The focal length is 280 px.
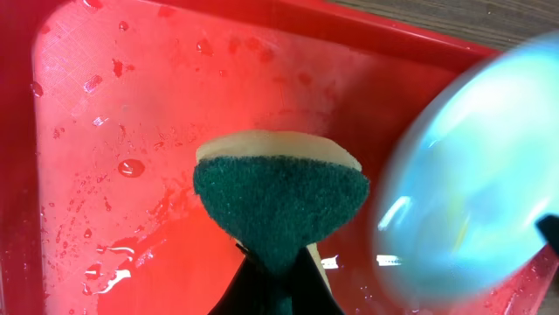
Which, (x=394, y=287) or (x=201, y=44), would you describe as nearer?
(x=201, y=44)

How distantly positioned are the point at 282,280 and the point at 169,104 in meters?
0.107

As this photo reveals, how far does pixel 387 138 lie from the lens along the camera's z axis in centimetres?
18.5

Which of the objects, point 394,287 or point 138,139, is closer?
point 138,139

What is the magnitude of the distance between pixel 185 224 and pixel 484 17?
229 mm

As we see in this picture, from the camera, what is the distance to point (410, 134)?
0.616 ft

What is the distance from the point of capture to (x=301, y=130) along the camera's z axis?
16.7cm

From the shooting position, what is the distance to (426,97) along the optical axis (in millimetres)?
184

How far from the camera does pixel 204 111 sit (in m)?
0.151

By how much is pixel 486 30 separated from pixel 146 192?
236 mm

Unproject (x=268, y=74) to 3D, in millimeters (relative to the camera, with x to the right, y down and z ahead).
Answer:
(-6, -45, 154)

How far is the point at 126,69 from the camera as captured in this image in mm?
135

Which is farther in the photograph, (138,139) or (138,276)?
(138,276)

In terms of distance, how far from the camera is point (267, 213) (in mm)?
76

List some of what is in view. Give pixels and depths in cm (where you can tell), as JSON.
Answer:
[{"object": "blurred plate", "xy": [472, 175]}, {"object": "tray floor", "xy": [113, 130], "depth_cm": 14.1}, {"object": "sponge", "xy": [279, 197], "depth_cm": 7.6}]

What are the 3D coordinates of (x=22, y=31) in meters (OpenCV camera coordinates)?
(-0.108, -0.053, 0.117)

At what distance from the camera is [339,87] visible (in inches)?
6.56

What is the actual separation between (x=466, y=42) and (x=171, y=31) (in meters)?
0.169
